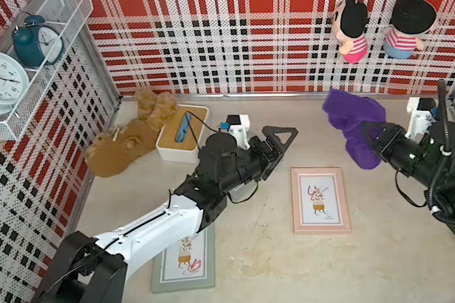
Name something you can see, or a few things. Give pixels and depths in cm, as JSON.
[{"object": "brown plush toy", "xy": [115, 150], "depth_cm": 98.2}, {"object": "doll blue pants", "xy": [391, 51], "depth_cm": 102.5}, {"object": "doll pink striped shirt", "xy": [349, 16], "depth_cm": 96.9}]
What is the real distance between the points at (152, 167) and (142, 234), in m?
0.585
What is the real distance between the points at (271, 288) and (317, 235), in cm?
17.6
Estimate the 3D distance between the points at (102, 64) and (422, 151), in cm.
99.4
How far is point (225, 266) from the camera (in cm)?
87.7
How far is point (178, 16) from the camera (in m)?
1.046
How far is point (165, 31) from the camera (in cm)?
108.2
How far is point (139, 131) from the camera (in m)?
1.054
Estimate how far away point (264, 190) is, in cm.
100.4
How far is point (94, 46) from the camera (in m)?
1.096
